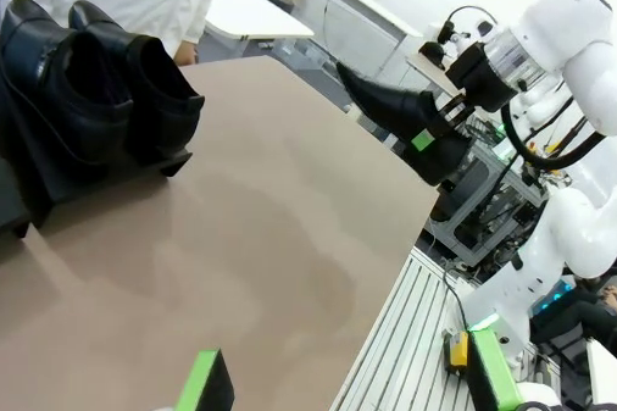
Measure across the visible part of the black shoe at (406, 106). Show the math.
Physical size ~ 8.8 cm
Edges: (384, 127), (425, 91)
Size in pixels = sqrt((425 - 384)**2 + (127 - 91)**2) = 55 px
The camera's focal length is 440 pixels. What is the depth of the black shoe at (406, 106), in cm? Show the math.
Depth = focal length * physical size / size in pixels = 440 * 8.8 / 55 = 70.4 cm
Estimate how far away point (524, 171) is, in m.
2.720
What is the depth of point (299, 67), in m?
4.046
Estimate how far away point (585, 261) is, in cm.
79.9
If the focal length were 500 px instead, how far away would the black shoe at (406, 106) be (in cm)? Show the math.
Depth = focal length * physical size / size in pixels = 500 * 8.8 / 55 = 80.0 cm
